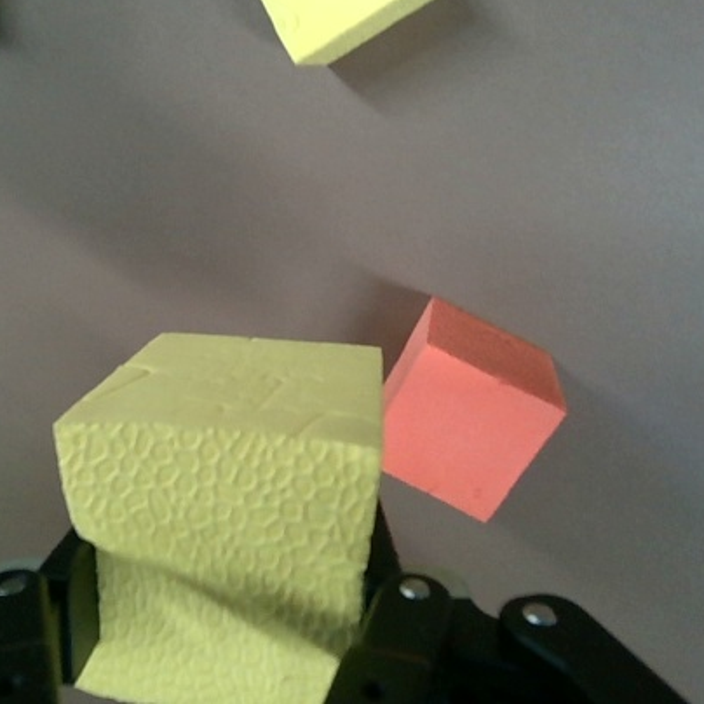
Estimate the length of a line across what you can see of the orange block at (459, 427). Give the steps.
Real size ≈ 8.0 cm
Edge pixels: (427, 491), (508, 333)
Size in pixels = √((508 - 427)² + (491 - 333)²) = 178 px
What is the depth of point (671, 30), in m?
0.259
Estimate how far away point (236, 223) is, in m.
0.330
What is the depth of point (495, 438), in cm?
26.6
